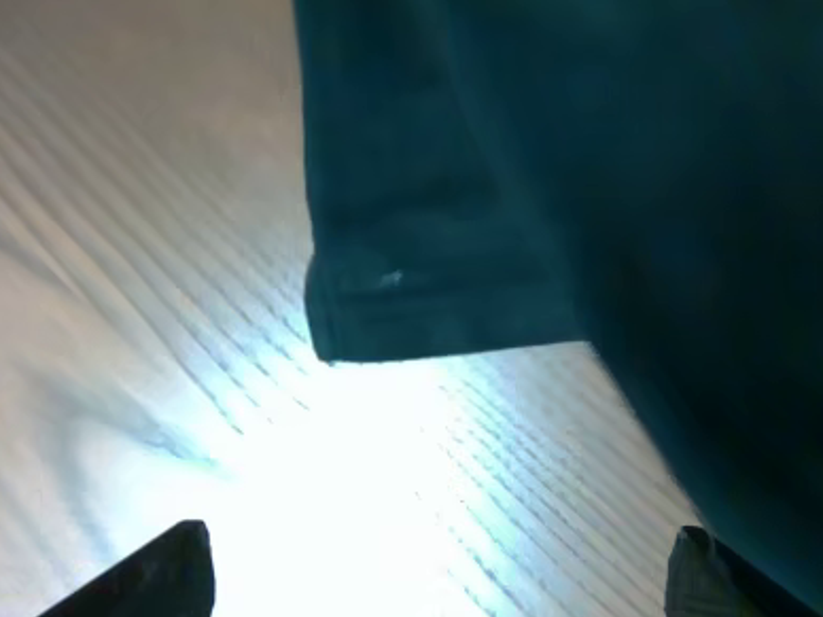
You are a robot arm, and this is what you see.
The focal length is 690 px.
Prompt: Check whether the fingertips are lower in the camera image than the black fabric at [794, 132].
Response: Yes

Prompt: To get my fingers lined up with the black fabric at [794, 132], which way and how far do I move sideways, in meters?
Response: Right: 0.082 meters

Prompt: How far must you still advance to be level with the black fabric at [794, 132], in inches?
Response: 3.7 inches

